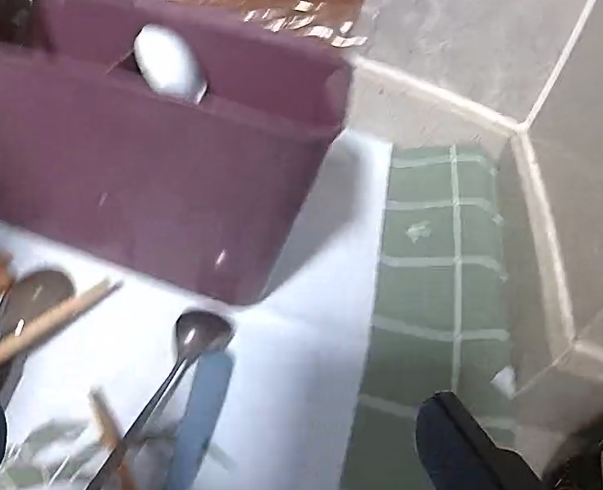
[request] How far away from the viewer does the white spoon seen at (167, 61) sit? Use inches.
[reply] 8.2 in.
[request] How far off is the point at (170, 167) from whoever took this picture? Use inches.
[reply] 7.4 in.
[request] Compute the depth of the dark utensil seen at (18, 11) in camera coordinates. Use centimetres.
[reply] 20.9 cm.
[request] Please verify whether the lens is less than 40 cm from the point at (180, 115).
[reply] Yes.
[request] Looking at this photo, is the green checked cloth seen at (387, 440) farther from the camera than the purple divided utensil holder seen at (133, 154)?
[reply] Yes.
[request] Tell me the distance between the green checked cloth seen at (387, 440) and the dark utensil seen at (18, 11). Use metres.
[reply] 0.277 m.
